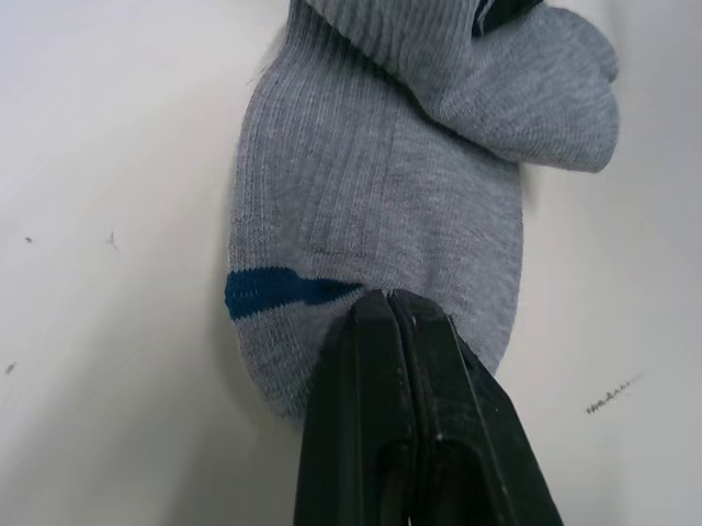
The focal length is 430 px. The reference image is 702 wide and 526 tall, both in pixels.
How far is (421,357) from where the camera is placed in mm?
67

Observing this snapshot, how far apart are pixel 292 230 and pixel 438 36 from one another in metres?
0.057

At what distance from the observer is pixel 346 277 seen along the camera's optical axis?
0.097 m

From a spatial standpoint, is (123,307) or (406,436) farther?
(123,307)

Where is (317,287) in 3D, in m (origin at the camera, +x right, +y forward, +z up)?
(-0.007, 0.093, -0.005)

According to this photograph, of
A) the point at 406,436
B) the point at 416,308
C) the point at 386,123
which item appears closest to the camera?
the point at 406,436

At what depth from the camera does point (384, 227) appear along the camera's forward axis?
0.103 metres

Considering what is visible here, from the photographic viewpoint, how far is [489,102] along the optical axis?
111 millimetres

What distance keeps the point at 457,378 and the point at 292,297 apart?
0.037m

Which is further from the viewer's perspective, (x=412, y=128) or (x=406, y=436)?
(x=412, y=128)

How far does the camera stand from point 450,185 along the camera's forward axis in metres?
0.111

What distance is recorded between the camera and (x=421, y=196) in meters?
0.108

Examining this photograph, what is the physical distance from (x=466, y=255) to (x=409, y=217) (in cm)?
1.7

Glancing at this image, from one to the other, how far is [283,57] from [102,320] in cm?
7.7

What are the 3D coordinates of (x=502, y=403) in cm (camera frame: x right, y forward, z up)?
(2.3, 6.4, -2.1)

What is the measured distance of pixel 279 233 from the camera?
94 mm

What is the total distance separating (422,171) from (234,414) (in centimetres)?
7.3

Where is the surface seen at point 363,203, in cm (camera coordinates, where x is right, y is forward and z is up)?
(0.3, 10.4, 1.4)

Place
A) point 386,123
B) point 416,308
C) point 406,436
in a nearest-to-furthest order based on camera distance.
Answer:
point 406,436
point 416,308
point 386,123

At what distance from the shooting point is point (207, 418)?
0.093 metres

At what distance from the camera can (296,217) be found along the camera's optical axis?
9.9 centimetres

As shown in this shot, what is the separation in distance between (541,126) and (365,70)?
0.158 ft

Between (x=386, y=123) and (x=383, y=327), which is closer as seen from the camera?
(x=383, y=327)
